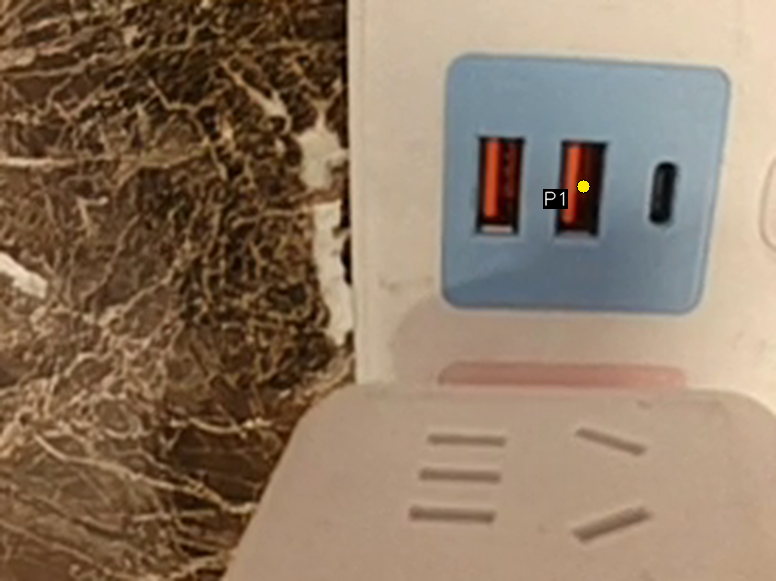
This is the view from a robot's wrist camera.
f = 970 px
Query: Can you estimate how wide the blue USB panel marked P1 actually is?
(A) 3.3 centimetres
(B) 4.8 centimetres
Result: A
